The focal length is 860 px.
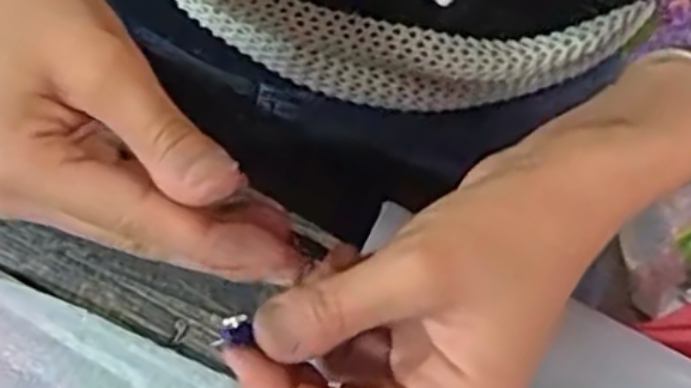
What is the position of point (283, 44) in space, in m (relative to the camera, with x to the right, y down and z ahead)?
(-0.030, -0.071, 0.399)

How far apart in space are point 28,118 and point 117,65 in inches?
1.18

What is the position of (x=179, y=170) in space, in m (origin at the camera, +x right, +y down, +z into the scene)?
(-0.047, -0.007, 0.237)

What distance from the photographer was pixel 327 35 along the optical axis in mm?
383

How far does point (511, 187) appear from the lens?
0.855 feet

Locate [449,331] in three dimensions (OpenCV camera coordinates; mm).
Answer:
(29, 39, 258)

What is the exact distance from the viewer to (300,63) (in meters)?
0.405

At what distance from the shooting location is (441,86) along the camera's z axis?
0.420m

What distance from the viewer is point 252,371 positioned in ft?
0.850

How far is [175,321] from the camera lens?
339 millimetres

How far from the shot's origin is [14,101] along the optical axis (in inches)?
9.41

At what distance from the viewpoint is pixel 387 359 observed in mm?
293

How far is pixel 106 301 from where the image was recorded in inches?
13.25
